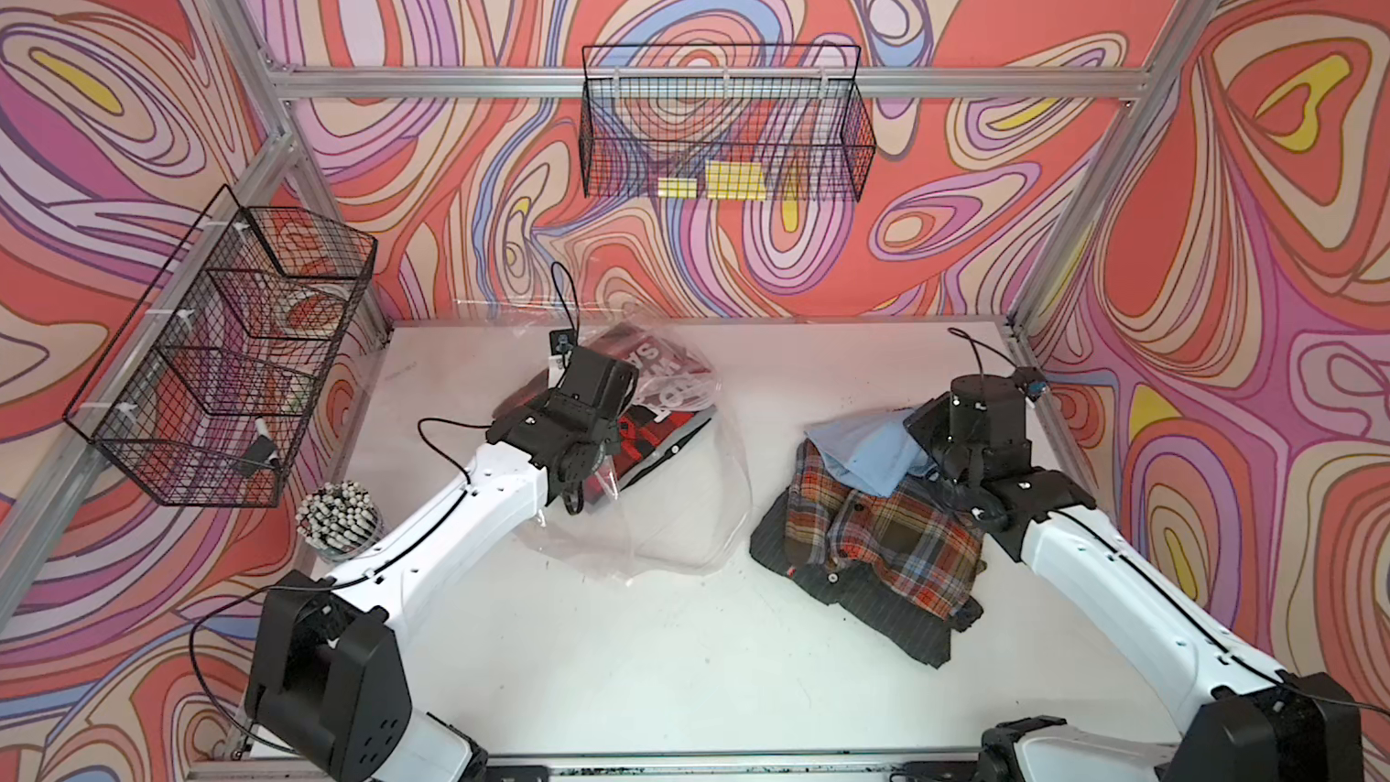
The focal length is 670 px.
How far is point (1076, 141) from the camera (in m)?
1.01
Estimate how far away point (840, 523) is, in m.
0.90
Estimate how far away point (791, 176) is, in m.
1.05
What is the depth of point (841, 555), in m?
0.87
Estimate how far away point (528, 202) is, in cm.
108.6
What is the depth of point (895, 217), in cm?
112.0
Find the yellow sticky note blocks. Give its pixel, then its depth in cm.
(732, 180), 84.0 cm
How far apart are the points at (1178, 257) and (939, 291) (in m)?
0.40
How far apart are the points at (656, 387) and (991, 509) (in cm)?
57.2
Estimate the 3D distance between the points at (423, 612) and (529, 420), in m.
0.19
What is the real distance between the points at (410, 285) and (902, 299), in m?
0.90
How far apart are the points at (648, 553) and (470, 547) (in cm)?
47.3
